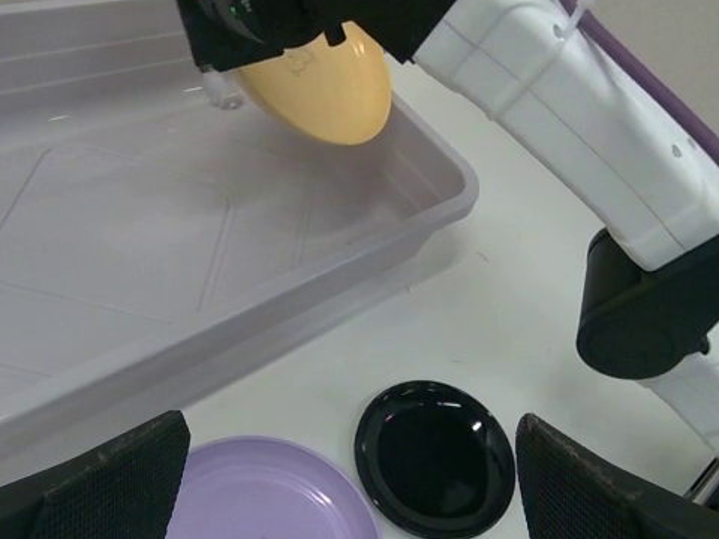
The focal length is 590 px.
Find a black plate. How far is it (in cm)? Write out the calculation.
Location: (433, 454)
Edge pixels: (375, 402), (495, 521)
Size in pixels = √((495 − 375)² + (521 − 402)²) = 169 px
Actual size ≈ 14.5 cm
Depth = focal length × actual size ÷ size in pixels = 590 × 14.5 ÷ 169 = 50.6 cm
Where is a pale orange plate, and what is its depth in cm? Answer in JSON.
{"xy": [330, 92], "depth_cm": 54.2}
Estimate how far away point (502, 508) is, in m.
0.508
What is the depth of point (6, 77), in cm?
56.2
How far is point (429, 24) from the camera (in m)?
0.266
